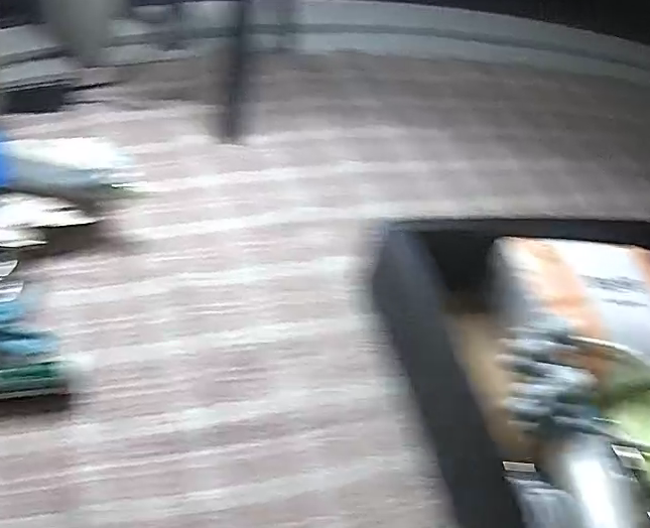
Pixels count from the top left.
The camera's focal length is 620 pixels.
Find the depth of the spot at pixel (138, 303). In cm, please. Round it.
30 centimetres

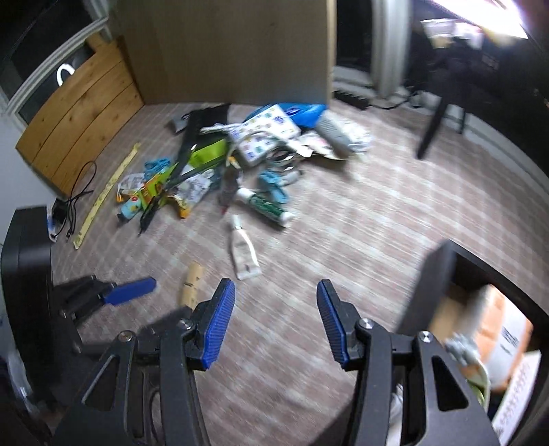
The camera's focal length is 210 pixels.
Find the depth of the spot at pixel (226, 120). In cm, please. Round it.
31 centimetres

